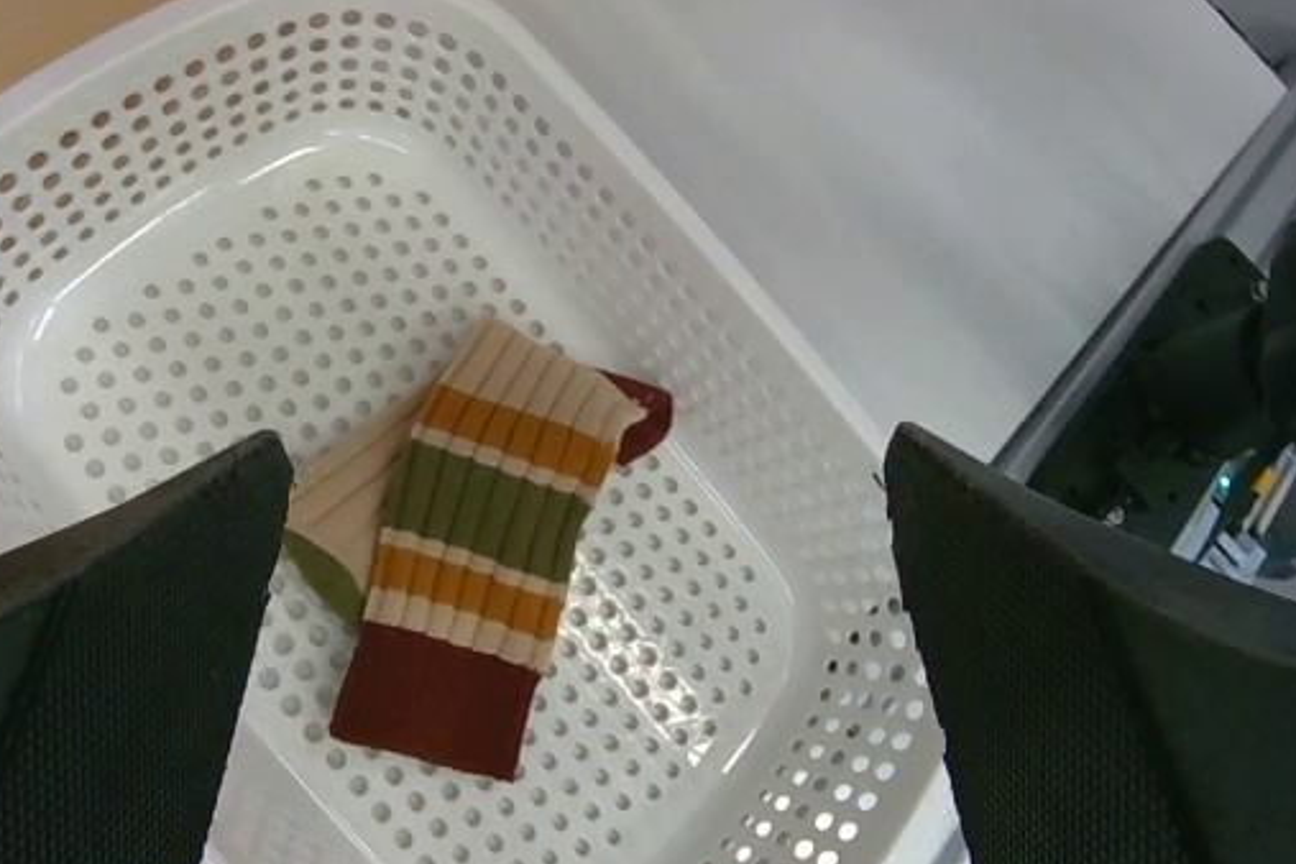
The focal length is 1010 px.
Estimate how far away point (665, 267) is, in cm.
36.6
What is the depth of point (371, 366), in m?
0.386
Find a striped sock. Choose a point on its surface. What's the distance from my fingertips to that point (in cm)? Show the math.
Where the fingertips would meet: at (578, 447), depth ≈ 14.9 cm
Striped sock: at (486, 576), depth ≈ 36.0 cm
Forward = object depth - fingertip depth = 36.0 - 14.9 = 21.1 cm
Right of the fingertips ≈ -3.5 cm
Down from the fingertips ≈ 7.3 cm
Total distance = sqrt(forward^2 + right^2 + down^2) = sqrt(21.1^2 + (-3.5)^2 + 7.3^2) = 22.6 cm
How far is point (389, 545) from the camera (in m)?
0.350
